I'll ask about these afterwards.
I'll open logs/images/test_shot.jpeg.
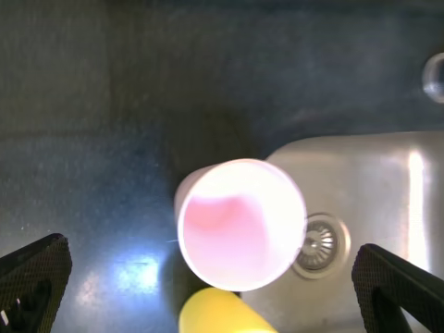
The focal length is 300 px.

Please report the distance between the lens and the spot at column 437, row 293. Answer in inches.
Depth: 2.6 in.
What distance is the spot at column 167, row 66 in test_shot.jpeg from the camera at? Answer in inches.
Roughly 9.2 in.
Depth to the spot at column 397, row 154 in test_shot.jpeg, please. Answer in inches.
Roughly 12.8 in from the viewpoint.
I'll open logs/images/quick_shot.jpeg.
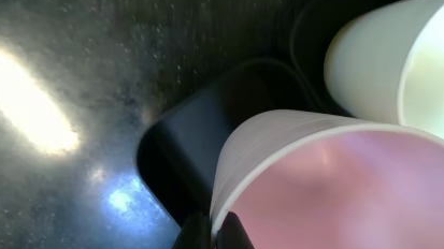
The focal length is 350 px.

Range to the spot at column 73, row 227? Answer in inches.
Somewhere near 7.9 in.
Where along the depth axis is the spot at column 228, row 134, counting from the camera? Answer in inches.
Somewhere near 8.2 in.
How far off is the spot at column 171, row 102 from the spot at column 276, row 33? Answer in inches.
Somewhere around 2.8 in.
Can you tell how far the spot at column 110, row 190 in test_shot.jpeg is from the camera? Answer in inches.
About 8.8 in.
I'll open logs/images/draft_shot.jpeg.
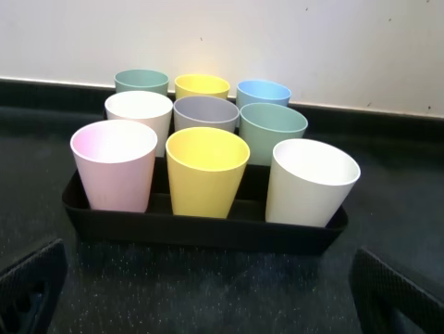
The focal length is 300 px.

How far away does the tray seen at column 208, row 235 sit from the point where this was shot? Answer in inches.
Around 10.6 in.
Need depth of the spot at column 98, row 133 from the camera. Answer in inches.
10.8 in from the camera.
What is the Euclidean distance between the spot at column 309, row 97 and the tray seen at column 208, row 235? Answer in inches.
It's about 12.7 in.
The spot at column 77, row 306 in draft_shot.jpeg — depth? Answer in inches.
Depth: 8.6 in.
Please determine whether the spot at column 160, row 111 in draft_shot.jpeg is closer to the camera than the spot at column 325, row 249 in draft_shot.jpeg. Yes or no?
No.
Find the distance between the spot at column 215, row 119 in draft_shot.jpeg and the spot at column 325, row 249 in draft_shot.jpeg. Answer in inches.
They're about 7.5 in apart.
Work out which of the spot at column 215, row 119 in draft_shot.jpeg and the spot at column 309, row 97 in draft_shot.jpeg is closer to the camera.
It's the spot at column 215, row 119 in draft_shot.jpeg.
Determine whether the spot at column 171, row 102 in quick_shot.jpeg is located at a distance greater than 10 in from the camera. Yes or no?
No.
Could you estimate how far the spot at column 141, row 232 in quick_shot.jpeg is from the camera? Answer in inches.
Close to 8.3 in.
